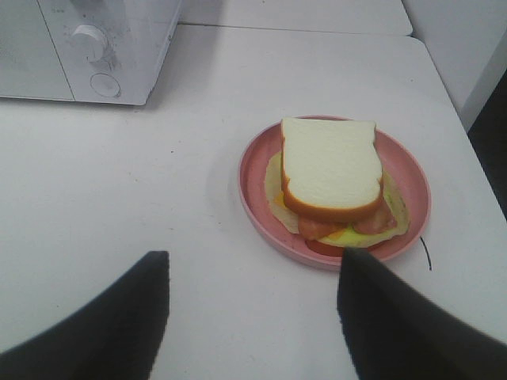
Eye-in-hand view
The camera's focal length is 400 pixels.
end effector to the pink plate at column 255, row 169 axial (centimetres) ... 32.0
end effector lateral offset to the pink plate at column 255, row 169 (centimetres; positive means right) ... 0.9
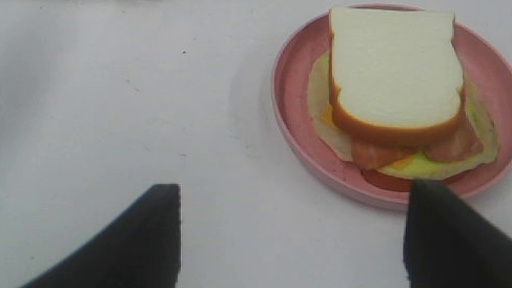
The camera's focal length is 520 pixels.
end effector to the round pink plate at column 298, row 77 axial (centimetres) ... 32.0
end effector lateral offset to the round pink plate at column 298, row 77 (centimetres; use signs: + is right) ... 1.1
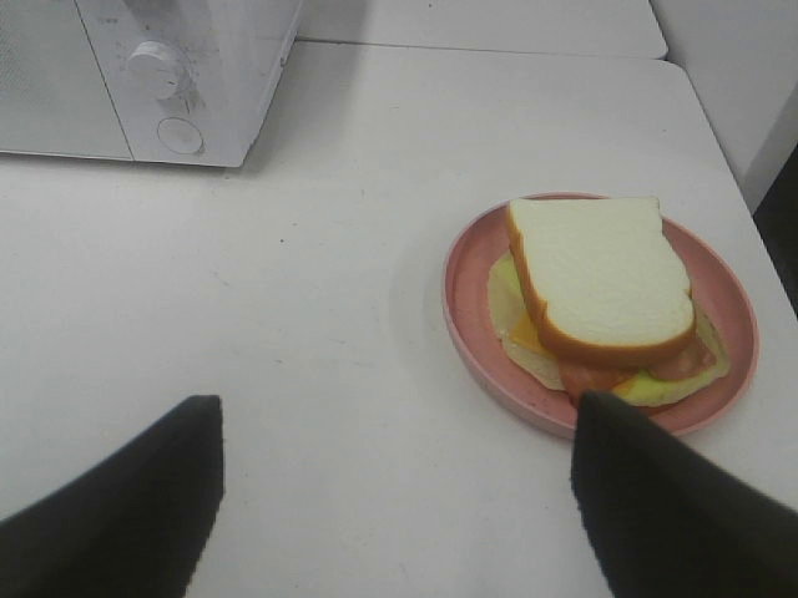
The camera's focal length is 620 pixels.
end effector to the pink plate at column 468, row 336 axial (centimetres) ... 27.8
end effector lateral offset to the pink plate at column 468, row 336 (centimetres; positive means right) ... 5.3
